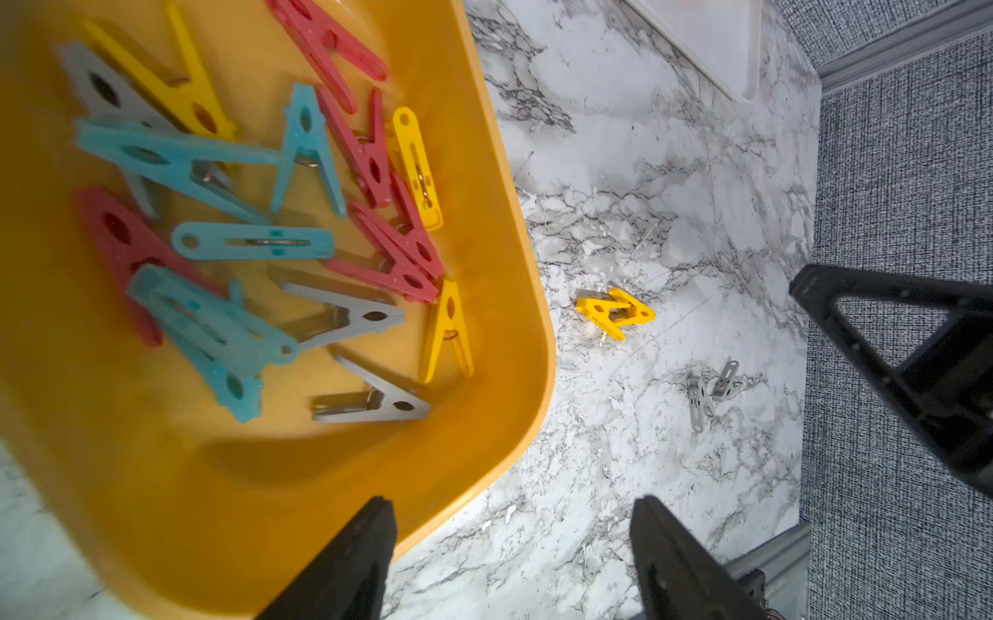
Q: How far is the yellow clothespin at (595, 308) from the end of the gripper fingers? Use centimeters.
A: Estimated at 19.6 centimeters.
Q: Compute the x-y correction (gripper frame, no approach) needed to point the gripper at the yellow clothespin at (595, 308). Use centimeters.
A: Shift 7.0 centimeters right and 3.0 centimeters down.
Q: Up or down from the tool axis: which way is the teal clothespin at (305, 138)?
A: Shift up.
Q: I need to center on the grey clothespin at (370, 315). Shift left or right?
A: The grey clothespin at (370, 315)? left.
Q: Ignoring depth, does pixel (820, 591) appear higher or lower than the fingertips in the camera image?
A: In the camera image, pixel (820, 591) appears lower than the fingertips.
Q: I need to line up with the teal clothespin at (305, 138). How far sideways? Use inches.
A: Around 3.5 inches left.
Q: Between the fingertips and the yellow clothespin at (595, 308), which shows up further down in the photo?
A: In the photo, the fingertips appear further down.
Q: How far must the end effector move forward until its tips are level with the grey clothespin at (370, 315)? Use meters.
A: About 0.092 meters, forward only.
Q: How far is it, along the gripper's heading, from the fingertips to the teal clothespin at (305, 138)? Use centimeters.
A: I'd say 10.6 centimeters.
